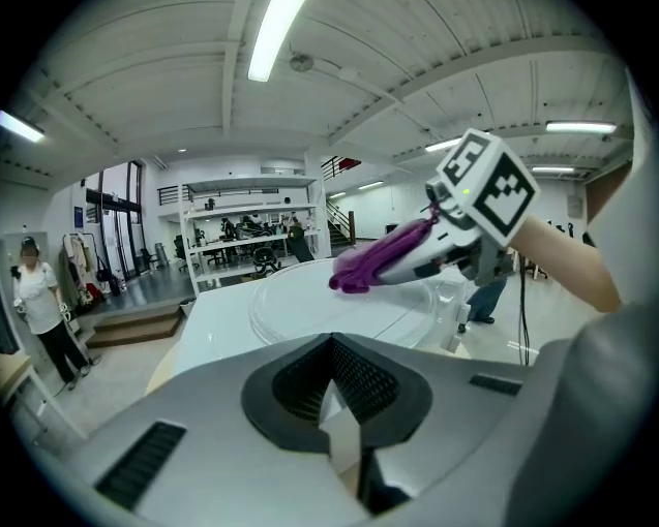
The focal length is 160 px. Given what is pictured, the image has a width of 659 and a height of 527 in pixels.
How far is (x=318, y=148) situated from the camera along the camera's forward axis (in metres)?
2.58

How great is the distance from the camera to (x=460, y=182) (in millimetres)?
102

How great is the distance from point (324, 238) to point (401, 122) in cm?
253.6

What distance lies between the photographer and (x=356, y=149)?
9.844 ft

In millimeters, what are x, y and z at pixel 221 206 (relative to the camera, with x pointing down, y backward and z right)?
(-2528, -5861, -4769)

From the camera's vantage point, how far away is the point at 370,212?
5813mm

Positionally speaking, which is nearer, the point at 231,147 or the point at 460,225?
the point at 460,225

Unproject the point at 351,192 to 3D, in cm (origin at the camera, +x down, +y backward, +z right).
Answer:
(-298.8, -618.2, 91.8)

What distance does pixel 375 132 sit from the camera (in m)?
2.42

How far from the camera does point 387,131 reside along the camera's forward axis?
2361mm

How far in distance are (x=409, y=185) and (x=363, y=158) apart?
90.45 inches

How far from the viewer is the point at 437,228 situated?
0.14 metres

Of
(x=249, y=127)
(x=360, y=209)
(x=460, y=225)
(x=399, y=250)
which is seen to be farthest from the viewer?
(x=360, y=209)

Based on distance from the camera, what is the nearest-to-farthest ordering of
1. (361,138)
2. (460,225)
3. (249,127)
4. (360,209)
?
1. (460,225)
2. (249,127)
3. (361,138)
4. (360,209)

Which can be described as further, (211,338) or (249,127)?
(249,127)

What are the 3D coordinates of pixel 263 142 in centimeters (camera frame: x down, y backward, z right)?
(-204.3, -209.6, -111.4)

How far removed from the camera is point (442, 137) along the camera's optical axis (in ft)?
7.35

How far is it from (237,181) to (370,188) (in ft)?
16.50

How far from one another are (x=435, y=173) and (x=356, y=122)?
3.40m

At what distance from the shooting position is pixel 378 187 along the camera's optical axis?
532.5cm

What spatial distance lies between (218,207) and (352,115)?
257.53 inches

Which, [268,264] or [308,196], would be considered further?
[308,196]

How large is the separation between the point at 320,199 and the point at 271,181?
2.716 ft
